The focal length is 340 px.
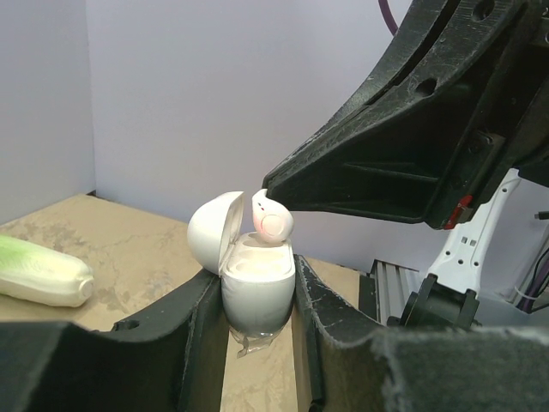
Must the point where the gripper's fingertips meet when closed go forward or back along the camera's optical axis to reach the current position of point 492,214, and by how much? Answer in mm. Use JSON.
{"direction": "forward", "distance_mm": 286}

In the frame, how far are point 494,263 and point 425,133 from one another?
67.8 cm

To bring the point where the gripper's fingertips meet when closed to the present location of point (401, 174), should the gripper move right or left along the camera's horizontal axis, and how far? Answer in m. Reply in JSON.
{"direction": "right", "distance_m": 0.064}

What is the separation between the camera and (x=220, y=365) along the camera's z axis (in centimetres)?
9.3

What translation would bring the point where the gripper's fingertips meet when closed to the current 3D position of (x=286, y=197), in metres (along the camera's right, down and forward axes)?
(0.011, -0.029, 0.001)

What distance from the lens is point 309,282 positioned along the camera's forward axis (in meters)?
0.110

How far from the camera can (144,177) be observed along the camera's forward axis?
83.0 centimetres

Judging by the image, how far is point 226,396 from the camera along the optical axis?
405 millimetres

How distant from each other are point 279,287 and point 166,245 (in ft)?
2.055

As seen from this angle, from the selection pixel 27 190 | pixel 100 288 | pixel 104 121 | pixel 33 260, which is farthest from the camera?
pixel 104 121

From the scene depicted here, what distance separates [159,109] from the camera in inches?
29.86

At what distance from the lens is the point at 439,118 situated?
0.481 ft

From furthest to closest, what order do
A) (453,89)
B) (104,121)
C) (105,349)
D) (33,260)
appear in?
(104,121), (33,260), (453,89), (105,349)

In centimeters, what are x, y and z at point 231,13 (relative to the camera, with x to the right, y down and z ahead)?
(-9.6, -38.4, 65.2)

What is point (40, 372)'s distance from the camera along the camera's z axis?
0.031m

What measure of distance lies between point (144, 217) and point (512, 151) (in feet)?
2.482

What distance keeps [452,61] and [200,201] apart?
28.94 inches

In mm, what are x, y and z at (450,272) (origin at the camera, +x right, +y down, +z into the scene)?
(218, 82, 425)

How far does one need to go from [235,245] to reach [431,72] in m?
0.103

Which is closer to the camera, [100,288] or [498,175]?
[498,175]

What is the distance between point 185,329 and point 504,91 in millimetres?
157

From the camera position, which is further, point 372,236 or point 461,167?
point 372,236

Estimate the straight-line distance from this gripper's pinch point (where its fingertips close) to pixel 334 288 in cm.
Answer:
52.9

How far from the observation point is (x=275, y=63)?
0.665 m

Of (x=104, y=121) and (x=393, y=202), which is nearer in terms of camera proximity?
(x=393, y=202)

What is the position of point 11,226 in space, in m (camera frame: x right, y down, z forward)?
(-0.525, 0.034, 0.647)

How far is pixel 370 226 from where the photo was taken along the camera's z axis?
73.8 centimetres
